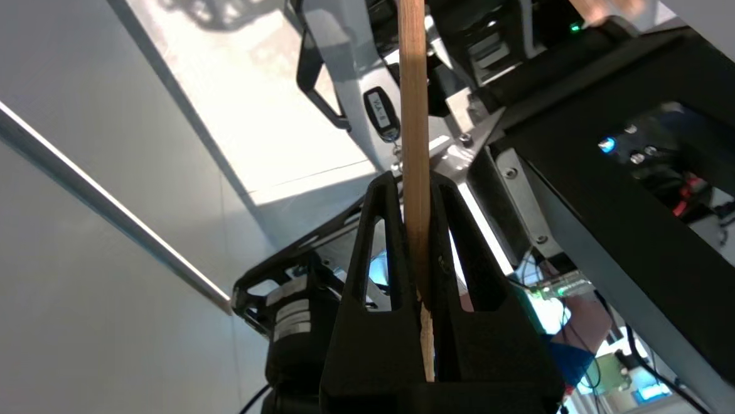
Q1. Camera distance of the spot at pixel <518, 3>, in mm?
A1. 654 millimeters.

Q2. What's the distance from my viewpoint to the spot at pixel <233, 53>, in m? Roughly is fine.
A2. 0.89 meters.

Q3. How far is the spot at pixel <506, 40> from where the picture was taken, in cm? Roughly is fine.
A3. 69 centimeters.

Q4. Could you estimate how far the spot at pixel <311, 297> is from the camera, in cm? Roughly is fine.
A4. 40 centimeters.

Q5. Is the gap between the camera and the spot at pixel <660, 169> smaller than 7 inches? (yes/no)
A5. No.

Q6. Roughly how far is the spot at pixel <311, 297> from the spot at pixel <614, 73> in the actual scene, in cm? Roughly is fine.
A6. 33 centimeters.

